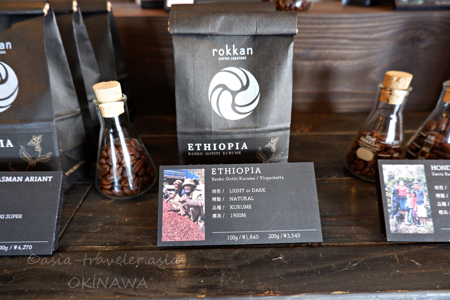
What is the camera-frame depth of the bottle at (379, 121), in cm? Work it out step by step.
Opposite edges: (410, 73), (362, 178)
True size parallel to the image plane ~ 9.9 cm
Size in pixels = sqrt((410 - 362)**2 + (178 - 73)**2) = 115 px
Focal length ~ 290 px
Distance from the camera = focal length * true size / size in pixels = 290 * 9.9 / 115 = 25.0 cm
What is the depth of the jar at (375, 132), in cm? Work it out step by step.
Opposite edges: (410, 74), (362, 178)
True size parallel to the image plane ~ 9.8 cm
Size in pixels = sqrt((410 - 362)**2 + (178 - 74)**2) = 115 px
Distance from the camera = focal length * true size / size in pixels = 290 * 9.8 / 115 = 24.7 cm
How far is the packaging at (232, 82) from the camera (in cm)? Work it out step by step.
Opposite edges: (232, 3), (232, 163)
True size parallel to the image plane ~ 13.4 cm
Size in pixels = 163 - 3 = 160 px
Distance from the camera = focal length * true size / size in pixels = 290 * 13.4 / 160 = 24.3 cm
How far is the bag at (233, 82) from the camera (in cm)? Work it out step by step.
Opposite edges: (232, 3), (232, 163)
True size parallel to the image plane ~ 13.3 cm
Size in pixels = 163 - 3 = 160 px
Distance from the camera = focal length * true size / size in pixels = 290 * 13.3 / 160 = 24.1 cm
